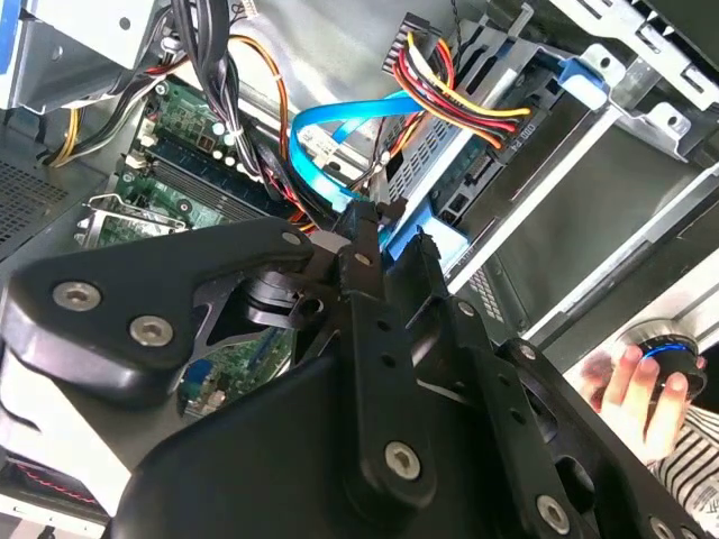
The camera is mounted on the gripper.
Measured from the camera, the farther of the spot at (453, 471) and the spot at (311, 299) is the spot at (311, 299).
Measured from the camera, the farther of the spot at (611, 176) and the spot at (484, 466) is the spot at (611, 176).
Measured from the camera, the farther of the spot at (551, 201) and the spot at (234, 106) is the spot at (551, 201).
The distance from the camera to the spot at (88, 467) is 0.063 m.
